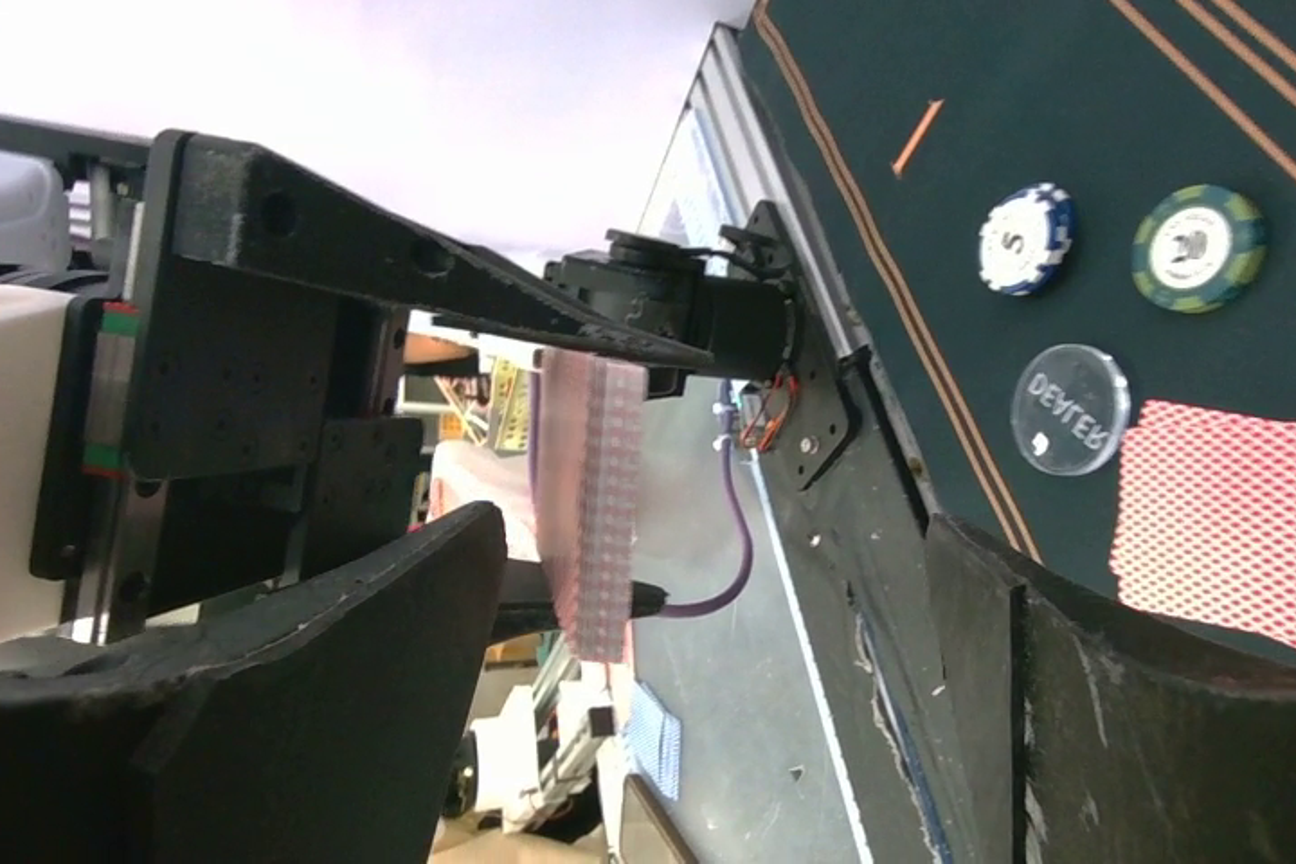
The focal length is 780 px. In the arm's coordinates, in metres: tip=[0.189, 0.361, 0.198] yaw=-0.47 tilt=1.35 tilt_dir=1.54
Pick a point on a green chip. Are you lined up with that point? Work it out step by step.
Green chip: pixel (1197, 243)
Where the gripper would land, going straight down: (1258, 541)
Error right in the picture ≈ -0.001 m
Error up in the picture ≈ 0.094 m
Picture right, in the arm's axes = (cos(yaw), sin(yaw)) = (cos(-0.47), sin(-0.47)) = (0.892, -0.453)
Picture up, in the arm's axes = (-sin(yaw), cos(yaw)) = (0.453, 0.892)
Move = error right · picture right + error up · picture up = -0.001 · (0.892, -0.453) + 0.094 · (0.453, 0.892) = (0.042, 0.084) m
Goal = tip + move = (0.189, 0.361) + (0.042, 0.084) = (0.231, 0.445) m
Distance to move = √(0.042² + 0.084²) = 0.094 m
Lined up (within 0.02 m)? 0.094 ≥ 0.02, so no
